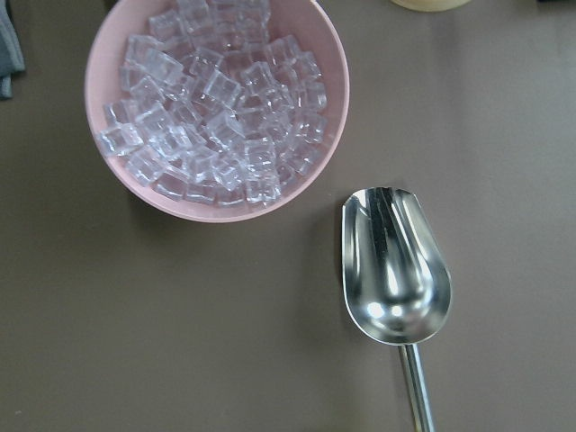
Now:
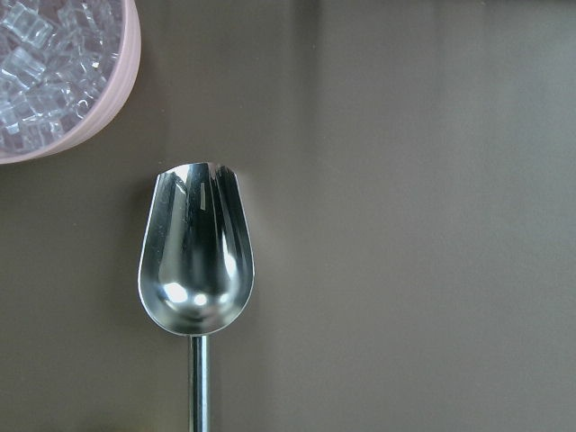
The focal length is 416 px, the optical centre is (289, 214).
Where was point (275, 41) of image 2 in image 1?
[422, 70]
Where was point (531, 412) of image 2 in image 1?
out of view
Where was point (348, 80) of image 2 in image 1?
[489, 97]
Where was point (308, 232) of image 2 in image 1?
[471, 235]
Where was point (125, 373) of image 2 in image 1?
[323, 390]
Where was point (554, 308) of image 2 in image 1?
out of view
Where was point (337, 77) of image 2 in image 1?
[479, 96]
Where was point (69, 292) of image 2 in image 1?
[261, 324]
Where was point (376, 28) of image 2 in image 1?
[507, 49]
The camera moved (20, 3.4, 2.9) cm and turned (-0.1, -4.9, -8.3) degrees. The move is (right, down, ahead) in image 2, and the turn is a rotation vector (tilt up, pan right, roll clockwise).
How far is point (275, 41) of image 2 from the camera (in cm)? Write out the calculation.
Match in image 1: (422, 70)
Lens distortion: small
With the camera's turn undone = (422, 70) rotated by (0.1, 4.9, 8.3) degrees = (483, 88)
Shift in x = 483 - 275 = 208 px
Pixels from centre = 483 - 289 = 194 px
Depth = (focal length * move right - pixels from centre * move ahead) / shift = (416 * 20 - 194 * 2.9) / 208 = (8320 - 562.6) / 208 = 7757.4 / 208 = 37.3 cm
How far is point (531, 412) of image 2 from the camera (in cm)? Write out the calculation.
Match in image 1: out of view, so can't triangulate
Depth by eye ~ 37.9 cm
